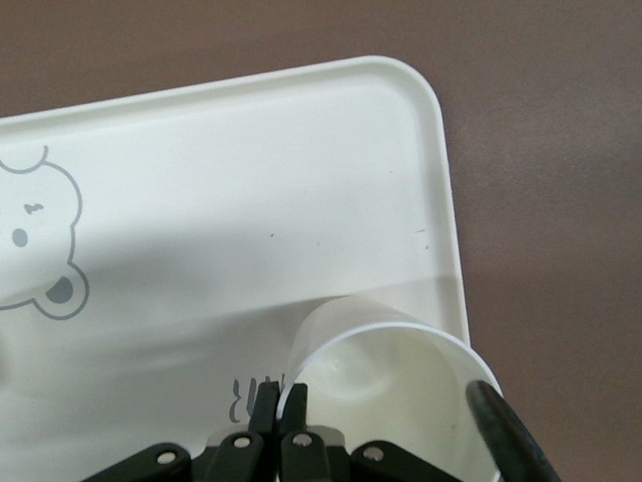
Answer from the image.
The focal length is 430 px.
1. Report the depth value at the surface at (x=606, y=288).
Approximately 0.223 meters.
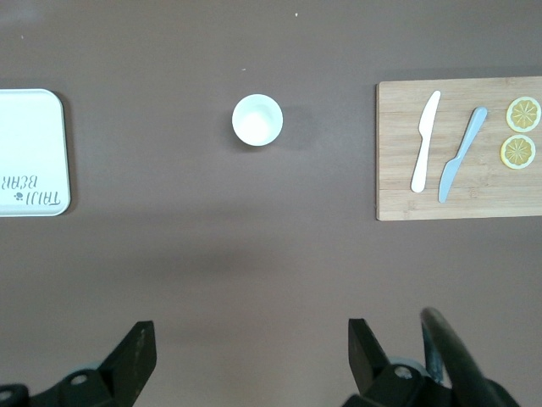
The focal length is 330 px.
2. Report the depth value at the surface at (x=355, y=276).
Approximately 0.602 meters.
